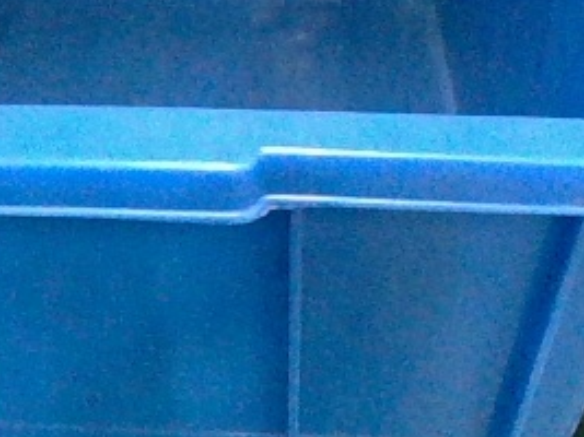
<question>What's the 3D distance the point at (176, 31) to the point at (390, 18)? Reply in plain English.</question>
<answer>My estimate is 0.139 m.</answer>
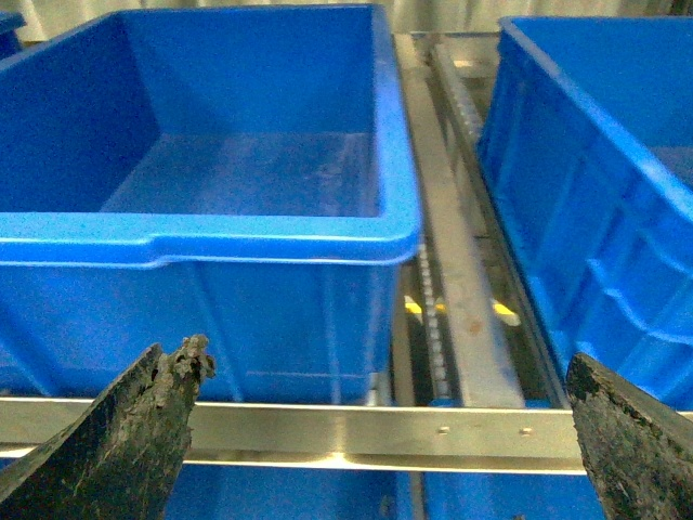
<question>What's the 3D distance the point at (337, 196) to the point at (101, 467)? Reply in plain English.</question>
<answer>My estimate is 0.474 m.</answer>
